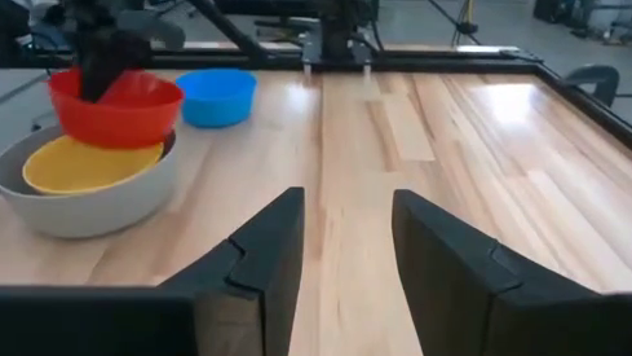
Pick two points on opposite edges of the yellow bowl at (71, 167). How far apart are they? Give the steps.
Real size ≈ 11.2 cm
Edges: (23, 165), (151, 165)
Size in the image = 151 - 23 = 128 px
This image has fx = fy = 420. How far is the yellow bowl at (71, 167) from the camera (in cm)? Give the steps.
Depth = focal length · real size / size in the image = 420 · 11.2 / 128 = 36.8 cm
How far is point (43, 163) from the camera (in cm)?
38.0
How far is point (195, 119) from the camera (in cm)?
55.3
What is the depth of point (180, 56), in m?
0.775
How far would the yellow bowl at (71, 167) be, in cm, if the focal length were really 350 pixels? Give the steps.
Depth = focal length · real size / size in the image = 350 · 11.2 / 128 = 30.6 cm
